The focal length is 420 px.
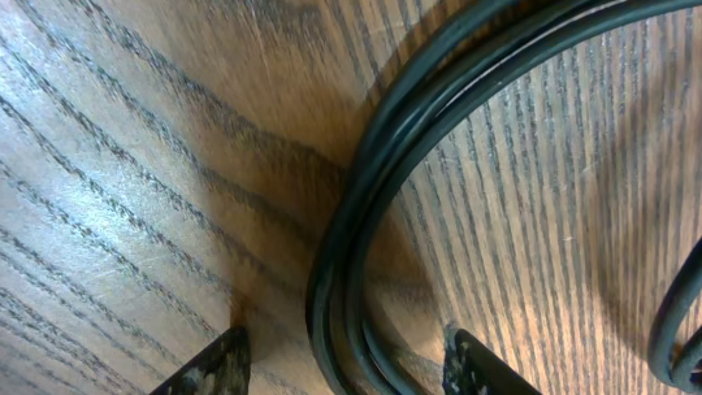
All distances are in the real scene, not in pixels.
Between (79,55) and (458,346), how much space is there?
0.273 feet

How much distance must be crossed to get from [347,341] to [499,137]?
0.06 metres

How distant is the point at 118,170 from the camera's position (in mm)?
73

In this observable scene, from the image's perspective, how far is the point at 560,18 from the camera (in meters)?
0.07

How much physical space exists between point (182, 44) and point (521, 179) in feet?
0.22

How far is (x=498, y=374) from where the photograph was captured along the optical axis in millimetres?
70

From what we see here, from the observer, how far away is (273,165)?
0.08m

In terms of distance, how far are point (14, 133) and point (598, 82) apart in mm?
102

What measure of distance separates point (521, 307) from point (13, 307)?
11.1 centimetres

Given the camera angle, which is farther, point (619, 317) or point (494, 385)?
point (619, 317)

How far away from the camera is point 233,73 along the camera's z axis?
6.8 cm

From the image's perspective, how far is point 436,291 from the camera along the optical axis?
97mm

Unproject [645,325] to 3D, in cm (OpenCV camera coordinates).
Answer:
(8.1, 3.5, 11.5)

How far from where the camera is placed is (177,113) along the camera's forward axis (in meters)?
0.07

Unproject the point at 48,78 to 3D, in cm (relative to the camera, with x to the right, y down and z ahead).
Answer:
(-4.7, -1.8, 6.5)

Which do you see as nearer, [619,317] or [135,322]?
[135,322]

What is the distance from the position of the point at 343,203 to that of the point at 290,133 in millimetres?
17

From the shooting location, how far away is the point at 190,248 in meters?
0.08

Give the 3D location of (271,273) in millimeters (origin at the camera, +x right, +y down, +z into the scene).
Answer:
(-17, 16, 88)

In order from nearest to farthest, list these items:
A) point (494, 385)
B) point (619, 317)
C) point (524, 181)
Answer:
point (494, 385), point (524, 181), point (619, 317)

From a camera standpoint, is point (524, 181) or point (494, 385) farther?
point (524, 181)

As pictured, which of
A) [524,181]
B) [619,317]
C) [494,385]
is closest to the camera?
[494,385]

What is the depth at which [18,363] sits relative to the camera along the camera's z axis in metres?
0.09
